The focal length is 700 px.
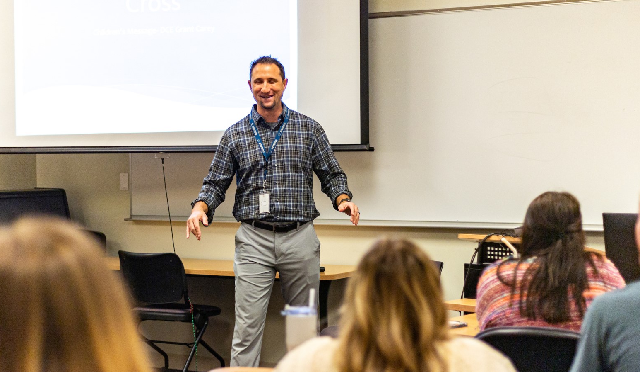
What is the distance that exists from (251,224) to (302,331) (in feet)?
5.59

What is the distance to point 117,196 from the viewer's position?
4.85m

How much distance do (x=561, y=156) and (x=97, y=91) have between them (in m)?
2.84

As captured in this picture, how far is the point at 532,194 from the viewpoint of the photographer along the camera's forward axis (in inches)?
160

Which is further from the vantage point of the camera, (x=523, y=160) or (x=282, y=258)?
(x=523, y=160)

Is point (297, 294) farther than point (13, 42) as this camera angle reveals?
No

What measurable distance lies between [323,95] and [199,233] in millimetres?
1356

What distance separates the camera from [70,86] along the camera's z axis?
4.47m

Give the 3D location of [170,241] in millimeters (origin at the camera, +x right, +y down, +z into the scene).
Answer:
(-1018, 380, 4718)

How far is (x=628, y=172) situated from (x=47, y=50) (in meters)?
3.59

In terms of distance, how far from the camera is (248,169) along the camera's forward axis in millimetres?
3423

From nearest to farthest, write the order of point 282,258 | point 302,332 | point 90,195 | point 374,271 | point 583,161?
point 374,271, point 302,332, point 282,258, point 583,161, point 90,195

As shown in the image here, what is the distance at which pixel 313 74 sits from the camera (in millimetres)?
4115

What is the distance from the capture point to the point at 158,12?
170 inches

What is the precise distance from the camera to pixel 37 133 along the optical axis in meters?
4.55

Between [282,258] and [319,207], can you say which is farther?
[319,207]

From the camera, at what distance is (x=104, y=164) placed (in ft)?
16.0

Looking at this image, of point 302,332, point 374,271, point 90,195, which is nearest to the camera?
point 374,271

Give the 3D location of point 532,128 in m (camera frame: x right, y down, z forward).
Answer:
(1.20, -0.32, 4.03)

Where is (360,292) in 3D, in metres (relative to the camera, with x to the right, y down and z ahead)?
(0.07, 0.18, 1.19)

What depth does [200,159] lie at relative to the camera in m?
4.60

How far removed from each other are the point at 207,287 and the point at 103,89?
4.77 feet

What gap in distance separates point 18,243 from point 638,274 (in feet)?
8.59
